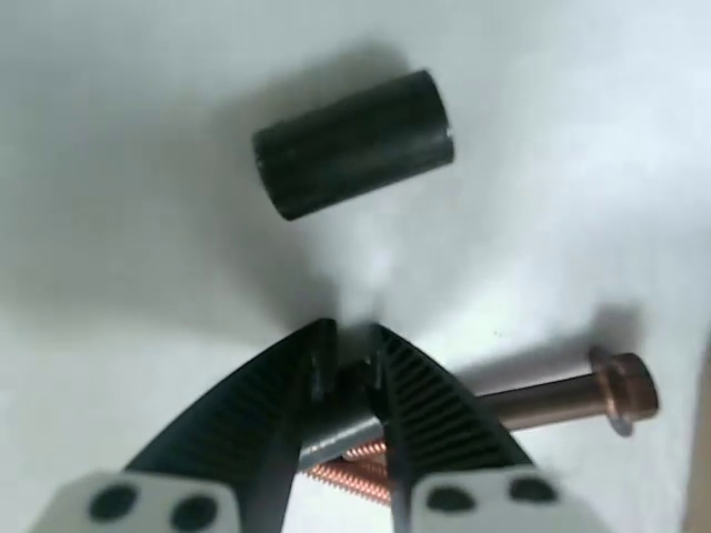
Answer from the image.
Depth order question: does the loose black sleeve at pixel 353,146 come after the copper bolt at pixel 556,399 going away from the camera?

No.

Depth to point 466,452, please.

9 centimetres.

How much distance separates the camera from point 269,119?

10 centimetres.

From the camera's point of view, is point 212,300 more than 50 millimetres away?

Yes.

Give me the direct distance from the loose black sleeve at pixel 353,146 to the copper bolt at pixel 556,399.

8 centimetres.

